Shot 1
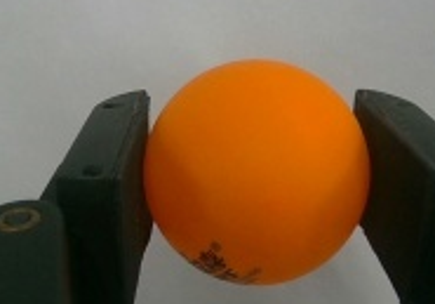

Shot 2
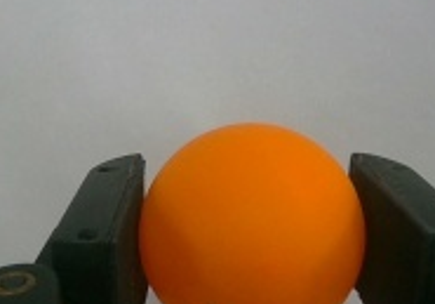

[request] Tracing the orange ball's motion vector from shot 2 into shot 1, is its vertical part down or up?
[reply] up
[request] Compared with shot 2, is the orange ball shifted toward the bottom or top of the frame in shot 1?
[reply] top
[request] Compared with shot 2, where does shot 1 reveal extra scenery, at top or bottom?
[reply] bottom
